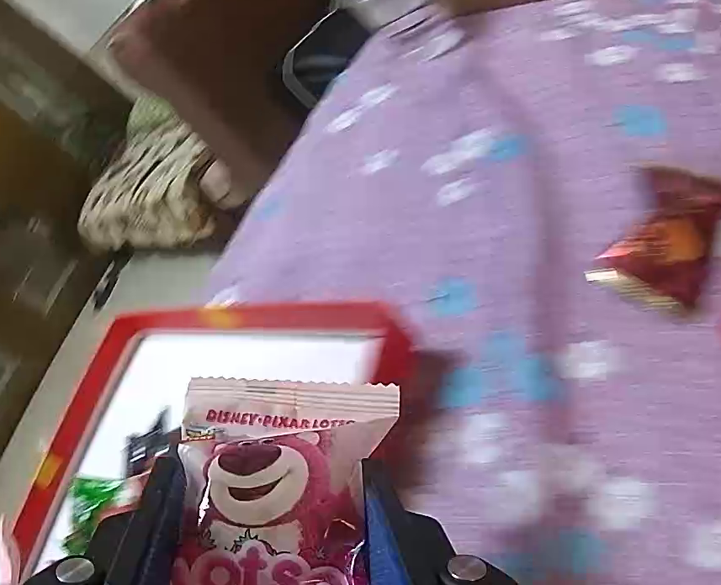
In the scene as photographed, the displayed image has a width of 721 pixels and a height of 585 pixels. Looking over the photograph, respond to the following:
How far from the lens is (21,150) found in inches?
98.01

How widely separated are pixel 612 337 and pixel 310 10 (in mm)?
1494

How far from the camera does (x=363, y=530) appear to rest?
96 mm

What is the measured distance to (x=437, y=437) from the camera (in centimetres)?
20.9

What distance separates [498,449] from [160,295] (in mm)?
2224

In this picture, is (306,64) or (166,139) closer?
(306,64)

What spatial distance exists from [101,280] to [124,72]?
1914mm

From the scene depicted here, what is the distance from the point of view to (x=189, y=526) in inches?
3.61

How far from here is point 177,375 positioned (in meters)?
0.325

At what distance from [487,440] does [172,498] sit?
13.8 centimetres

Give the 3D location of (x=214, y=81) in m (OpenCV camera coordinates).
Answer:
(-0.359, -0.559, 1.233)

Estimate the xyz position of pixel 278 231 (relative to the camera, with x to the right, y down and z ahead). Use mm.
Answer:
(-58, -44, 368)

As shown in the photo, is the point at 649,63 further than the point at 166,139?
No

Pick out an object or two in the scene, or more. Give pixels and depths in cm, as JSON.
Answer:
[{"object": "small dark red packet", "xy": [661, 247], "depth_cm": 18.6}, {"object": "purple flowered tablecloth", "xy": [587, 518], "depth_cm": 15.6}, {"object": "pink Lotso bear packet", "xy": [280, 526], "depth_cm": 9.3}]

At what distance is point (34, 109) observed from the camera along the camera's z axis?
8.269ft

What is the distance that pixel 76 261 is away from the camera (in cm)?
279.0

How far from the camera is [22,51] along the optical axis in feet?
7.917

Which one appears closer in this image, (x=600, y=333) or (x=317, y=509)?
(x=317, y=509)
